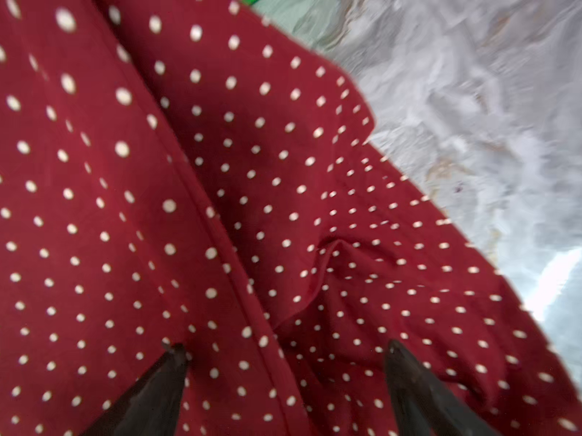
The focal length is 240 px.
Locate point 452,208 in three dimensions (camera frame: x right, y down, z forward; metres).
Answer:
(0.096, -0.006, 0.148)

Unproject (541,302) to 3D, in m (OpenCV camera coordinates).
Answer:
(0.130, 0.041, 0.131)

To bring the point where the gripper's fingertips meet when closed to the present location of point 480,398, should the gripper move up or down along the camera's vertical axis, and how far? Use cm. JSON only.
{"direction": "down", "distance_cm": 3.6}

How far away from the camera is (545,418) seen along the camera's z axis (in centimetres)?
11.2

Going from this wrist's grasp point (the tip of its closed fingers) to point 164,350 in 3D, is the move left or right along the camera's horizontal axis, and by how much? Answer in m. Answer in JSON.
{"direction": "left", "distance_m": 0.051}

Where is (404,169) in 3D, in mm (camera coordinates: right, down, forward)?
(73, -29, 159)

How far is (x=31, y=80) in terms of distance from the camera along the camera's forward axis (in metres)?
0.08

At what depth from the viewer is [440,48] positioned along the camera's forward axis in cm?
16.6

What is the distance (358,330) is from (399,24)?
7.83 inches

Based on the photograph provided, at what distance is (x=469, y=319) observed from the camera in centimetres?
13.3

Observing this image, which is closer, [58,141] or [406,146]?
[58,141]

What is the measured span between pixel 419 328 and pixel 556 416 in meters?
0.06

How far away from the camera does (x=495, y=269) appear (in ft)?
0.44

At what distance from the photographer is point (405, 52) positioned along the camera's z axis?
6.76 inches

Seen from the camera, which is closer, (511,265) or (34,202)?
(34,202)

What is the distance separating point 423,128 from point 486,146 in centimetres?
3.6

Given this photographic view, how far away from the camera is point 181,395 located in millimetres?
91

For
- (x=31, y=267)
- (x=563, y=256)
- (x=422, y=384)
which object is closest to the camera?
(x=422, y=384)

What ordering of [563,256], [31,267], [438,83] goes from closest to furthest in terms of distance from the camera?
[31,267], [563,256], [438,83]

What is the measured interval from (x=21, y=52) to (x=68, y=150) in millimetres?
29

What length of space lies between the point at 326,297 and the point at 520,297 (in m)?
0.10

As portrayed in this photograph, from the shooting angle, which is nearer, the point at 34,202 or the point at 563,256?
the point at 34,202

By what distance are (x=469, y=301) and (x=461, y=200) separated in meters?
0.05

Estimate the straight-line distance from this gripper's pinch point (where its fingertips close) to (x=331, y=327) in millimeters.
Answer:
60

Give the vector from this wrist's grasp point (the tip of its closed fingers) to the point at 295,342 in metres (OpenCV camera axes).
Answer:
(0.004, 0.023, 0.058)

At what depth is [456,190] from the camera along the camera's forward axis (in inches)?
5.88

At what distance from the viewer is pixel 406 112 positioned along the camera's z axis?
0.17 meters
